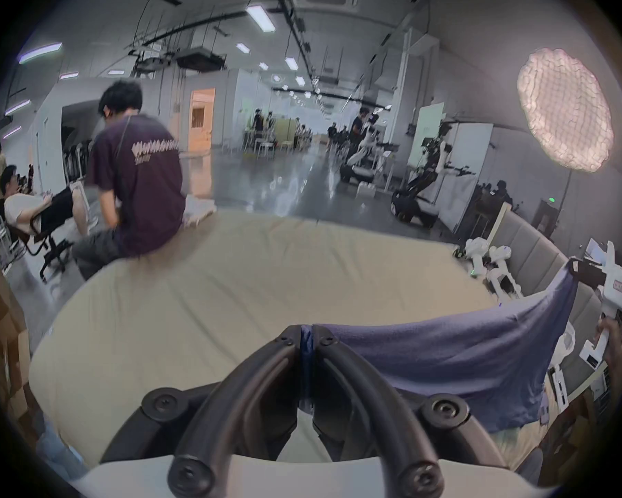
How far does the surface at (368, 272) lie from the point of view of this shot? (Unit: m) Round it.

0.7m or so.

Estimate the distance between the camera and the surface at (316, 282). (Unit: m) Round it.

Roughly 0.6m from the viewpoint.

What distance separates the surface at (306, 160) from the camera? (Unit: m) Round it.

It's 5.2m away.

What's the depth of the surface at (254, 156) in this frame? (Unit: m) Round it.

About 4.9m from the camera.

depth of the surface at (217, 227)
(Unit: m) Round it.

That's 0.8m.

